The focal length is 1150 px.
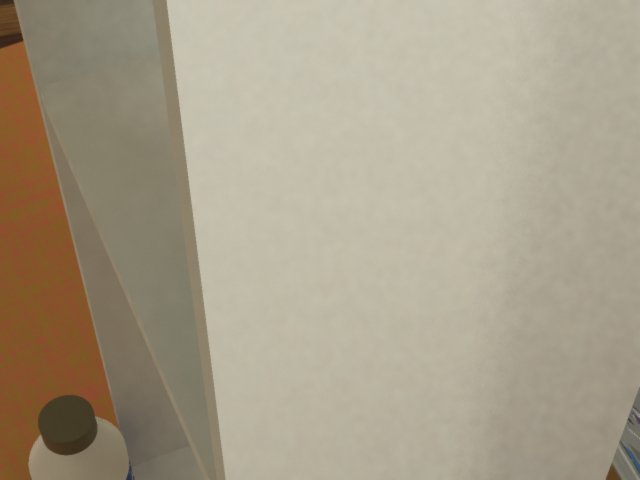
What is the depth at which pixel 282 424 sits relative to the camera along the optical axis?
31.9 cm

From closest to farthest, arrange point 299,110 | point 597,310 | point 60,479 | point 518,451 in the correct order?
point 299,110 → point 597,310 → point 518,451 → point 60,479

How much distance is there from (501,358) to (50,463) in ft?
1.156

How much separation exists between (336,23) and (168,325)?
0.206 m

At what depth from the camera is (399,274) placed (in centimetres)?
29.2

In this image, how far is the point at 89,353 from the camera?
802 millimetres

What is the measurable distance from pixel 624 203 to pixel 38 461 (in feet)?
1.368

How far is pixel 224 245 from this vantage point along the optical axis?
25.5 centimetres

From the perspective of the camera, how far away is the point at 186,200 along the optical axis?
24.6 centimetres

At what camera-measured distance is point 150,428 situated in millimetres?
709

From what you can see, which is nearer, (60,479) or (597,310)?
(597,310)

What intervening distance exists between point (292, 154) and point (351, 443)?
0.420ft

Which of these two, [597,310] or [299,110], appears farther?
[597,310]

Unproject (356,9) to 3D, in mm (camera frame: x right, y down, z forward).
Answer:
(7, -45, 223)

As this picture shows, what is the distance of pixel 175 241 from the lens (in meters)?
0.434

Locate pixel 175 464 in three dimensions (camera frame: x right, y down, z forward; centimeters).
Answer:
(-9.2, 14.3, 73.2)

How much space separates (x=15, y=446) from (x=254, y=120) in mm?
575

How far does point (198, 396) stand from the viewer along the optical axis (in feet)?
1.272

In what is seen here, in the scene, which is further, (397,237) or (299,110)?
(397,237)

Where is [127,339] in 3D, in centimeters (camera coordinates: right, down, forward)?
(-10.7, 5.5, 63.8)

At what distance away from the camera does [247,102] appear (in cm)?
22.8

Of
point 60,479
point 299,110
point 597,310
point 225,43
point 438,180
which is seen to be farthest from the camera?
point 60,479

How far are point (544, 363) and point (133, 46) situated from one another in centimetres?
23.9
